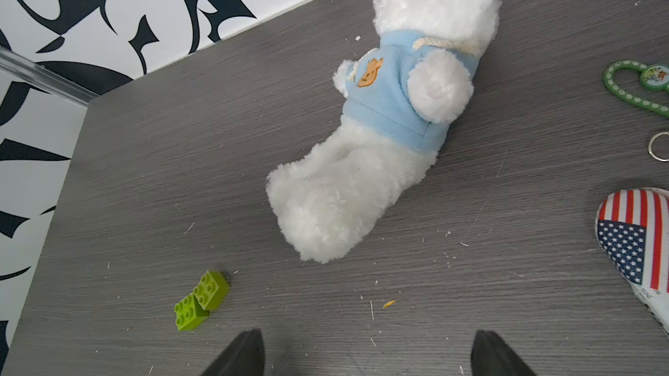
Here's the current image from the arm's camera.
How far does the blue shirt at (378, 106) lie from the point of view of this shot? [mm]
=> 279 millimeters.
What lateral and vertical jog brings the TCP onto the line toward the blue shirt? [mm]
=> Right 2 millimeters / up 9 millimeters.
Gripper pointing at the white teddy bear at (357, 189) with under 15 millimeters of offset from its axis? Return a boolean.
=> False
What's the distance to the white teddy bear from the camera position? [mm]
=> 238 millimeters.
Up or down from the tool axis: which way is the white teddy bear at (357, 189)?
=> Down.
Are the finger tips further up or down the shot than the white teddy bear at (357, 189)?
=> Down.
